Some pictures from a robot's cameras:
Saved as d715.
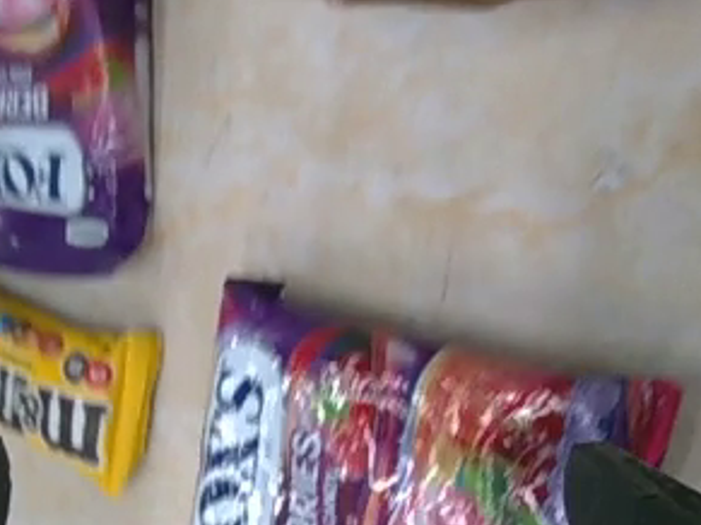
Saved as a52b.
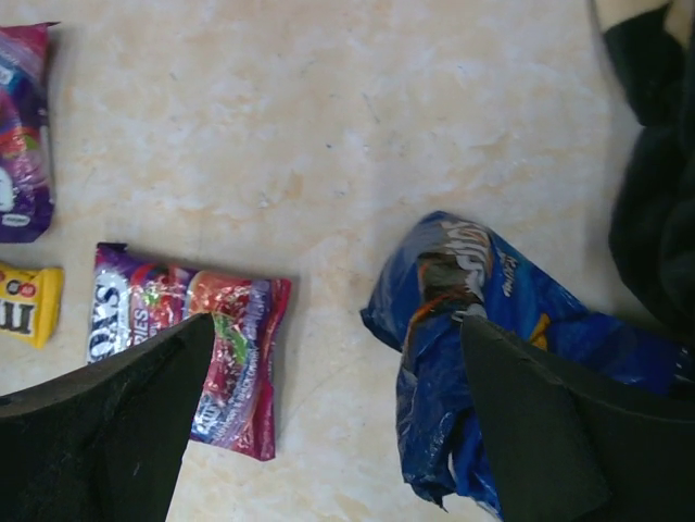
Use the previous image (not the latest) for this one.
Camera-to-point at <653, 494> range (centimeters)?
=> 11.5
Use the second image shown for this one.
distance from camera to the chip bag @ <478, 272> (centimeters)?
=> 18.7
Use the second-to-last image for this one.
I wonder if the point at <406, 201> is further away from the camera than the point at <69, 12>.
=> No
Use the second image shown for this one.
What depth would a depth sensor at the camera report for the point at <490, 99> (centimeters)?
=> 28.3
